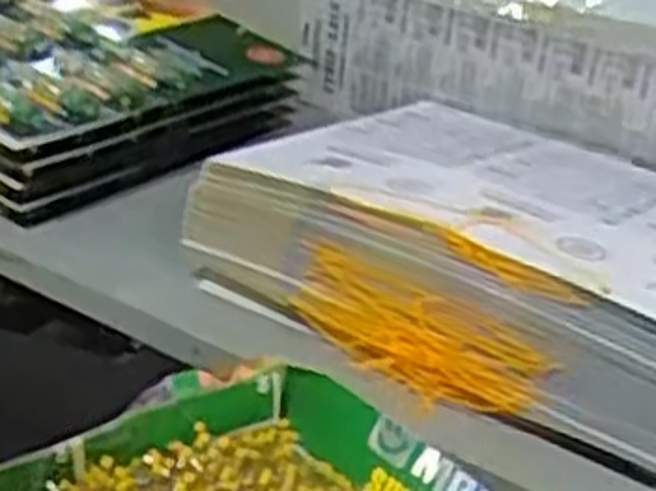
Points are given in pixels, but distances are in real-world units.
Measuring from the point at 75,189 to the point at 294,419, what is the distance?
257 mm

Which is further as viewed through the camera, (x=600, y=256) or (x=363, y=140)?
(x=363, y=140)

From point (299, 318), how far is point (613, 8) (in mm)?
885

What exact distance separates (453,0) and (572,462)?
39.7 centimetres

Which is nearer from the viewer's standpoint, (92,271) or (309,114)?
(92,271)

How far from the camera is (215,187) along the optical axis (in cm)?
73.5

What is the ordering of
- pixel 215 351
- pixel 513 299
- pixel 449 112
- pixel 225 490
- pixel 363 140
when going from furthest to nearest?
pixel 449 112, pixel 363 140, pixel 215 351, pixel 513 299, pixel 225 490

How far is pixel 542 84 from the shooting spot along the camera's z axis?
92.5cm

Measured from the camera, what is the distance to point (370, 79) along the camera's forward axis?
3.235ft

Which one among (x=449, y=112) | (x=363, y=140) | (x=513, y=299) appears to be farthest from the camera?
(x=449, y=112)

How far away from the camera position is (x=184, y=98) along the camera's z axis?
871 millimetres

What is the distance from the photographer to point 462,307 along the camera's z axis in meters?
0.672

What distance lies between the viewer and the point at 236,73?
927 mm

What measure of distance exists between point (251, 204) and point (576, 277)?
0.625ft

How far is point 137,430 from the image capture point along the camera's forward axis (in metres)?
0.595

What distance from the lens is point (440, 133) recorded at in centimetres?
87.9

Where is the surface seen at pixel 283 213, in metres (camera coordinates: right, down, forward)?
(-0.026, -0.018, 0.710)

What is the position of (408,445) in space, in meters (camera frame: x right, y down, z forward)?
(0.039, 0.096, 0.595)

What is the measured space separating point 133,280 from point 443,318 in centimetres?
20.0

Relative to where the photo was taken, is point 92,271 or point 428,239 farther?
point 92,271

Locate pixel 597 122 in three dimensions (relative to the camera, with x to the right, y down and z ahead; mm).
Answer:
(198, -90, 929)

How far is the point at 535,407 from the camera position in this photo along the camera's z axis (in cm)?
66.1

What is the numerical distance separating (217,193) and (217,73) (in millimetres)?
208
